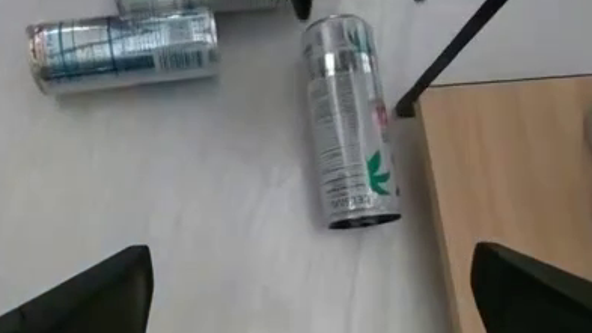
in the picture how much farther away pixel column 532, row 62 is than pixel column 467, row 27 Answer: Pixel column 532, row 62 is farther by 15.5 cm.
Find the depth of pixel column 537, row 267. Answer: Pixel column 537, row 267 sits about 9.3 cm away.
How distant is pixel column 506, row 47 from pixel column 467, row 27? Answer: Roughly 18.0 cm.
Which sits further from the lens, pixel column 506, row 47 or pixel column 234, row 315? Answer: The farther one is pixel column 506, row 47.
